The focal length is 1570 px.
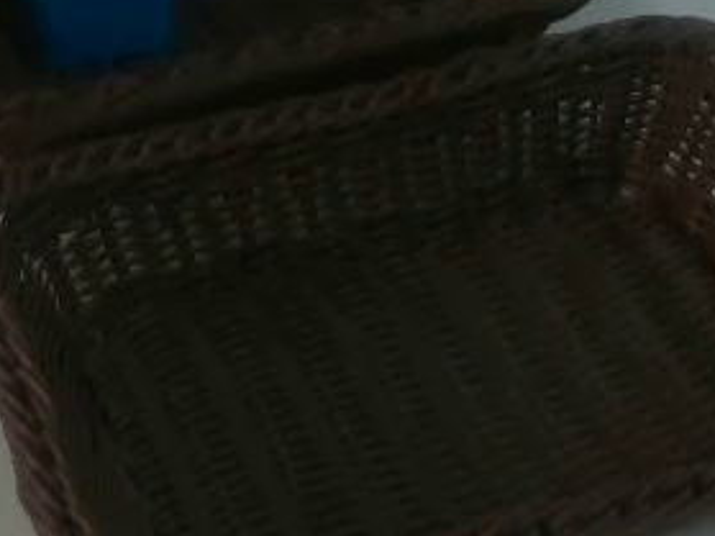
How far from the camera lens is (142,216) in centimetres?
52.8

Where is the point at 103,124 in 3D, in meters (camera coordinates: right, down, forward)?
(-0.085, -0.048, 0.526)

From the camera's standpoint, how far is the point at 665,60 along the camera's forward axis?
58.1 centimetres

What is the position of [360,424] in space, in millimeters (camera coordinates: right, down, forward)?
(1, 51, 513)

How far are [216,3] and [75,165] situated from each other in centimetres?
16.2

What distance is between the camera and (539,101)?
0.574m

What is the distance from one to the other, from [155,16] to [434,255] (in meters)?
0.145

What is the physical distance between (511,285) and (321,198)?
74 millimetres

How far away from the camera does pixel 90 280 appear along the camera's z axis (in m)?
0.529

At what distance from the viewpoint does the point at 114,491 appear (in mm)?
474

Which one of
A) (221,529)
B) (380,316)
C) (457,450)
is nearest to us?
(221,529)

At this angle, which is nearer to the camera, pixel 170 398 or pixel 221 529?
pixel 221 529

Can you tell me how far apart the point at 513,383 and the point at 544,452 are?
0.030 metres

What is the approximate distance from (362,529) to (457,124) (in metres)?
0.156

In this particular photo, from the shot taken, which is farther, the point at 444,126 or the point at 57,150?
the point at 444,126

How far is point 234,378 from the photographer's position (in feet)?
1.706

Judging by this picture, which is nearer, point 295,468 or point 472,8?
point 295,468

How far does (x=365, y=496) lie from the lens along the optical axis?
1.614 feet

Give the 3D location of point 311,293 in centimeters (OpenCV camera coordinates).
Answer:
(-1.6, 0.9, 55.0)

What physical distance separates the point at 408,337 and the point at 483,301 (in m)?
0.033

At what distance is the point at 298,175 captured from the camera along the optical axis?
54.6 centimetres

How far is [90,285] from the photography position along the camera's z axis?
529mm

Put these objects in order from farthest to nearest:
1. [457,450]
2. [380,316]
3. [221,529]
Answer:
1. [380,316]
2. [457,450]
3. [221,529]
